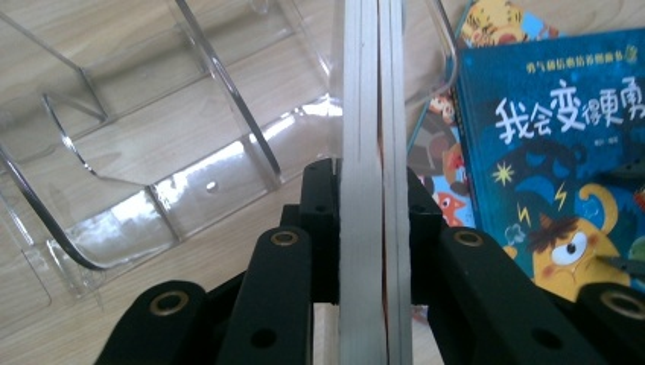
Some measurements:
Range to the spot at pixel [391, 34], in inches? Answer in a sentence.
In this image, the depth of the spot at pixel [391, 34] is roughly 3 in.
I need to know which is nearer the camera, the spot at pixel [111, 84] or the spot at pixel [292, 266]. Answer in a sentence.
Measured from the camera, the closer of the spot at pixel [111, 84] and the spot at pixel [292, 266] is the spot at pixel [292, 266].
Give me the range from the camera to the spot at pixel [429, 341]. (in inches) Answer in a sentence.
From where the picture was taken, the spot at pixel [429, 341] is about 10 in away.
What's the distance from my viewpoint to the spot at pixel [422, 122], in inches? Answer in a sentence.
The spot at pixel [422, 122] is at a depth of 10 in.
